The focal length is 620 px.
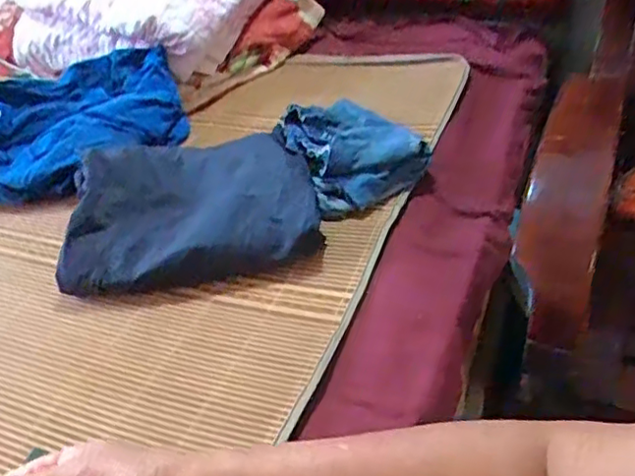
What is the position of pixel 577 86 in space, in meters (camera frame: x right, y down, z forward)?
(0.326, -0.190, 0.780)

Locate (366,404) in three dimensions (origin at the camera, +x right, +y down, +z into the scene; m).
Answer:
(0.044, 0.149, 0.558)

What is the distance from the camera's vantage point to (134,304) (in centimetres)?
67.7

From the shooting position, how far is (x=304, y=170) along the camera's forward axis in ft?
2.515

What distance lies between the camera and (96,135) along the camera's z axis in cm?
87.1

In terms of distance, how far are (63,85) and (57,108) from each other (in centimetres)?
4.6

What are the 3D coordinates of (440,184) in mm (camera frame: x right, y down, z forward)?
(152, -66, 767)

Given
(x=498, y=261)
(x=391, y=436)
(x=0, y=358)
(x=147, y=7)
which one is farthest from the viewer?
(x=147, y=7)

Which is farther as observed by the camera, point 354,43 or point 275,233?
point 354,43

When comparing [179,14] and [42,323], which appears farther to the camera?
[179,14]

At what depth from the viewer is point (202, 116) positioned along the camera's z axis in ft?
3.205

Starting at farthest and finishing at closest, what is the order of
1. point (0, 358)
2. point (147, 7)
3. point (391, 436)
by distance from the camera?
point (147, 7) > point (0, 358) > point (391, 436)

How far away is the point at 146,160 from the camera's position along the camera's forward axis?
2.577 ft

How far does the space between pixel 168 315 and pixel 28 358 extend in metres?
0.143

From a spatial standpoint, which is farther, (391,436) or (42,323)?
(42,323)

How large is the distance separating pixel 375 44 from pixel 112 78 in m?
0.440

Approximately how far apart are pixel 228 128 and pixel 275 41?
7.34 inches

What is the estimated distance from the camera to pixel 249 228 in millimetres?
677

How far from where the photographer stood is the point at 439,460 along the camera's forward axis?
0.378 m

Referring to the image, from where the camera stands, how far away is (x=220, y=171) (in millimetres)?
774

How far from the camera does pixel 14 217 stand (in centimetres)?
83.1

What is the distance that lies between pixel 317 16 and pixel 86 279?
67.5 cm

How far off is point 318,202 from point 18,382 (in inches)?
14.54
